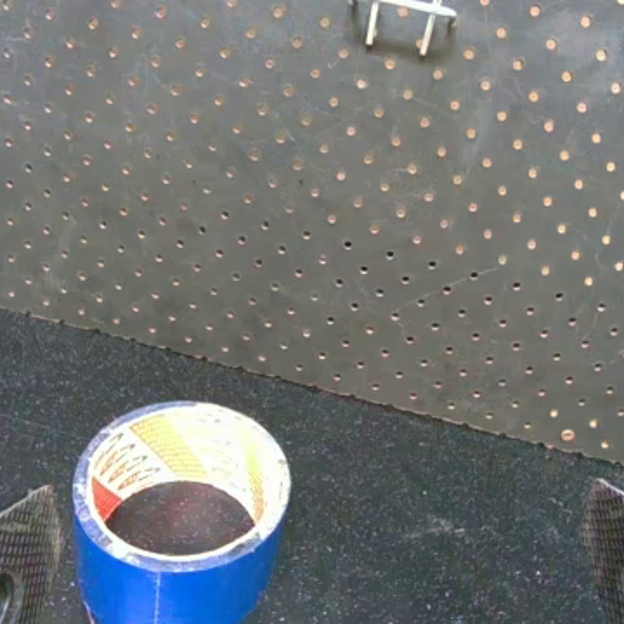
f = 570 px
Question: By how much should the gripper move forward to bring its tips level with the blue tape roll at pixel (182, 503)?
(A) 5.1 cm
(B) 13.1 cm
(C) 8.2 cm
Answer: B

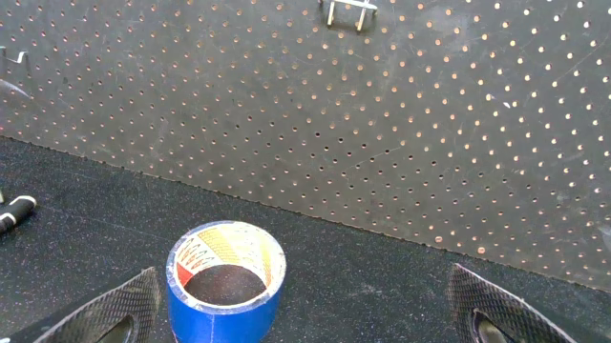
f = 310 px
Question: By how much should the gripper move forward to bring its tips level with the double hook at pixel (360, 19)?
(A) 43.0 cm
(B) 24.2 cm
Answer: B

